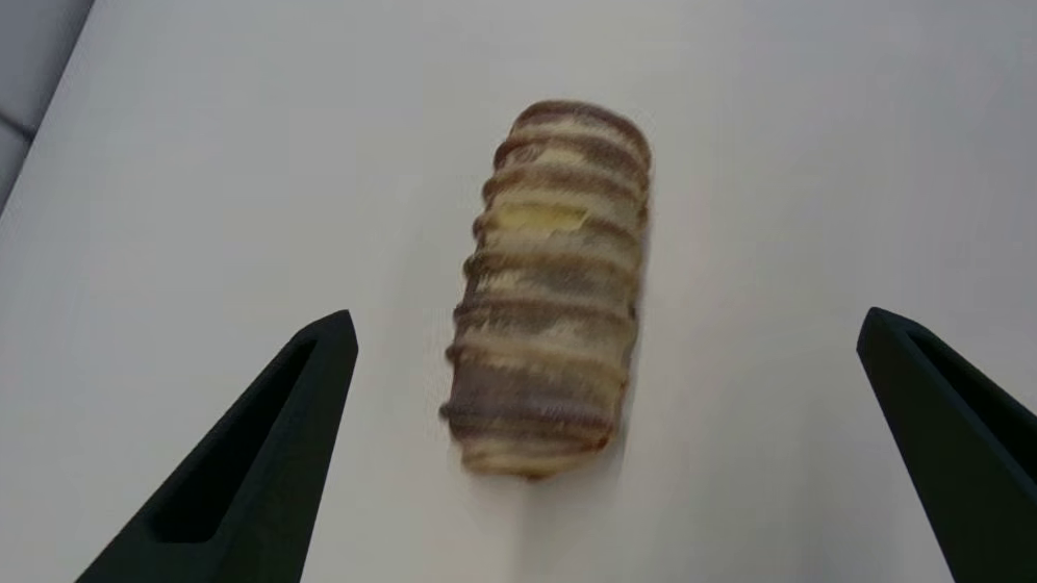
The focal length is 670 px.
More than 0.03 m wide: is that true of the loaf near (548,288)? Yes
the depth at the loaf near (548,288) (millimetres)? 236 mm
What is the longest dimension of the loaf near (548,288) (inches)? 5.7 in
